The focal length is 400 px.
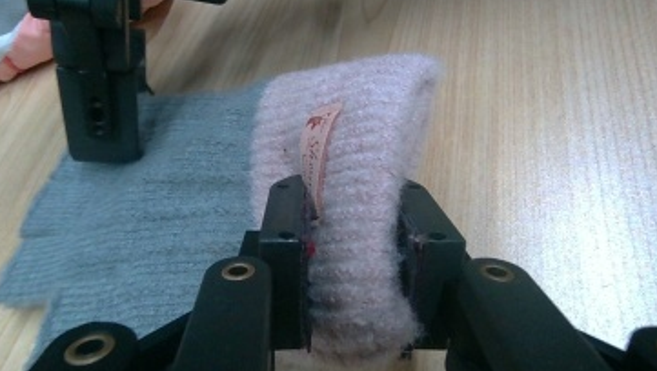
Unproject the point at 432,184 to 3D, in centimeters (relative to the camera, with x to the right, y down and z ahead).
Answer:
(3.3, 0.0, 13.0)

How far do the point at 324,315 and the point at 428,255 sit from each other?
0.027 meters

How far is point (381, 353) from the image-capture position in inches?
3.34

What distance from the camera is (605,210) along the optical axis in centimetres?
11.3

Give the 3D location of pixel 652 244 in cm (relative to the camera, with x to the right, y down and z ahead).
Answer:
(8.3, 1.5, 10.5)

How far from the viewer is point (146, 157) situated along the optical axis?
159 millimetres

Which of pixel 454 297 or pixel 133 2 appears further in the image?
pixel 133 2

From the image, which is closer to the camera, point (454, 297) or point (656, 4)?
point (454, 297)

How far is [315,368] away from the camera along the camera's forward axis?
10.8cm

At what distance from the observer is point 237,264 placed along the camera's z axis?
0.073m

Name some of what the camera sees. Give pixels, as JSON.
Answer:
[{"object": "pink cuff", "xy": [350, 162]}]

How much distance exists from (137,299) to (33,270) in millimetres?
60

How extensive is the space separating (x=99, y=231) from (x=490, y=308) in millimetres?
134

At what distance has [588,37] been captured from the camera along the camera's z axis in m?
0.145

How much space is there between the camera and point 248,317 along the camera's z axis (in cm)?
5.9

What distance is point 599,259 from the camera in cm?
10.6

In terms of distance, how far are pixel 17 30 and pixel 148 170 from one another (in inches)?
5.77

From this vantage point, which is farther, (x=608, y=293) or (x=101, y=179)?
(x=101, y=179)
